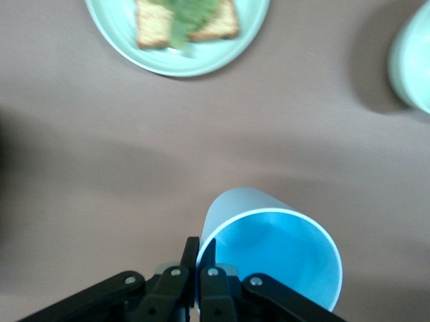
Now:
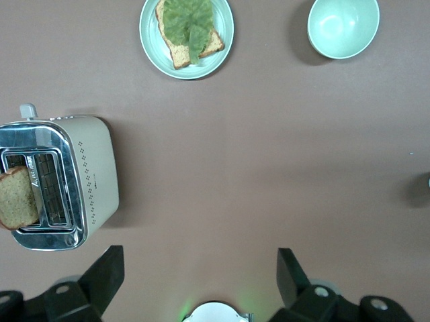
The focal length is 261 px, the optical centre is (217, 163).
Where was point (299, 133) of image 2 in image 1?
[321, 213]
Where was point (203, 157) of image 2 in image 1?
[152, 212]
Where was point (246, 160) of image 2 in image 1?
hidden
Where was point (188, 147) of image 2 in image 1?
[130, 190]
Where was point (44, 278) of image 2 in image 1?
out of view
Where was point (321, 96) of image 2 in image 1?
[373, 164]
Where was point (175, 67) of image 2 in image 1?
[140, 44]
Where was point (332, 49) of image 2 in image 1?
[420, 94]
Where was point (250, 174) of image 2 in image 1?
hidden
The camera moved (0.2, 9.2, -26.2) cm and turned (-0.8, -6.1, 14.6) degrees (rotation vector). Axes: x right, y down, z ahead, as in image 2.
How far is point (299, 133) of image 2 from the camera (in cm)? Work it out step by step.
Match in image 1: (321, 213)
Lens distortion: small
Corrected for the turn = (321, 213) rotated by (0.8, 6.1, -14.6) degrees = (364, 179)
Disparity in x = 364 - 299 = 65 px
Pixels from centre = 364 - 217 = 147 px
Depth = (focal length * move right - pixels from centre * move ahead) / disparity = (261 * 0.2 - 147 * (-26.2)) / 65 = (52.2 - (-3851.4)) / 65 = 3903.6 / 65 = 60.1 cm
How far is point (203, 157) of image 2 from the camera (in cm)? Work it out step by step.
Match in image 1: (152, 212)
Lens distortion: small
Corrected for the turn = (152, 212) rotated by (0.8, 6.1, -14.6) degrees = (194, 218)
Disparity in y = 218 - 157 = 61 px
Pixels from centre = 218 - 163 = 55 px
Depth = (focal length * move down - pixels from centre * move ahead) / disparity = (261 * 9.2 - 55 * (-26.2)) / 61 = (2401.2 - (-1441)) / 61 = 3842.2 / 61 = 63.0 cm
